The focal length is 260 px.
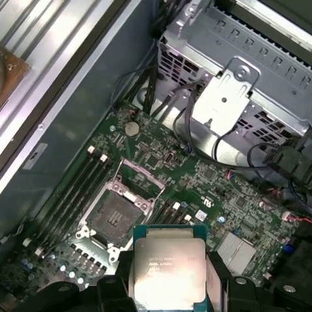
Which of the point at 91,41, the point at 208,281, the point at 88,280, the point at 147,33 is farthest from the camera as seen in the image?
the point at 88,280

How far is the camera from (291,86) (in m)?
0.285

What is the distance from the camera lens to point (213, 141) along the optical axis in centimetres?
37.6

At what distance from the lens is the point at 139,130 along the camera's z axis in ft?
1.182

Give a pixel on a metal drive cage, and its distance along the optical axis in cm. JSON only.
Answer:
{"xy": [254, 58], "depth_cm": 28.7}

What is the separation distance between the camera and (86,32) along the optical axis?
39.5 cm

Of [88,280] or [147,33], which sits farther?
[88,280]

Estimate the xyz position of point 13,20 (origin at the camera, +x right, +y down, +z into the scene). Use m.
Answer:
(-0.221, -0.209, 0.396)

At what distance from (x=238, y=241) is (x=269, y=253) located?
50 millimetres

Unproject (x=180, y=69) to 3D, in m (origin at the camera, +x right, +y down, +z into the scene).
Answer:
(0.031, -0.110, 0.327)

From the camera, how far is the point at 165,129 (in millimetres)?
363

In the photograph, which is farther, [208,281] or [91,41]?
[91,41]

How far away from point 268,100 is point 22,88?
1.127 ft

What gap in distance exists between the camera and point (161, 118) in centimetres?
37.7

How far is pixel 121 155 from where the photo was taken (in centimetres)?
35.9

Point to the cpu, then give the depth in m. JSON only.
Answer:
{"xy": [168, 269], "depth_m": 0.151}

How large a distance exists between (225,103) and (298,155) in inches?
3.95

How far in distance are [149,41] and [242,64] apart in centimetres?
12.9

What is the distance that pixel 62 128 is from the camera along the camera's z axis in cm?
25.0
